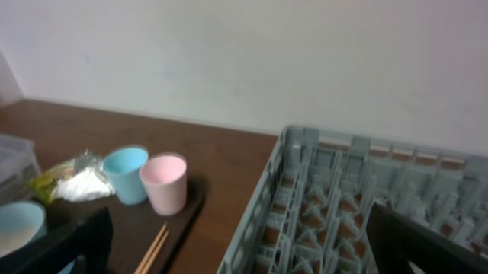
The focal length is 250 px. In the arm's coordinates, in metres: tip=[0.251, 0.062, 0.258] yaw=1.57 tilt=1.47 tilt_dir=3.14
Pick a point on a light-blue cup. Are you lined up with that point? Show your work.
Light-blue cup: at (124, 160)
Where the gripper would land if lowered straight down: below the image
Offset right in the image: about -0.223 m
Offset up in the image: about 0.306 m
Image right, in the arm's axes = (cos(yaw), sin(yaw)) = (cos(1.57), sin(1.57)) = (0.001, 1.000)
Image up, in the arm's axes = (-sin(yaw), cos(yaw)) = (-1.000, 0.001)
Move = offset right * image right + offset up * image up = -0.223 * (0.001, 1.000) + 0.306 * (-1.000, 0.001) = (-0.306, -0.223) m
New position = tip + move = (0.251, 0.062) + (-0.306, -0.223) = (-0.055, -0.161) m
Length of the move = sqrt((-0.306)^2 + (-0.223)^2) = 0.379 m
Lined up (within 0.02 m)? 0.379 >= 0.02, so no
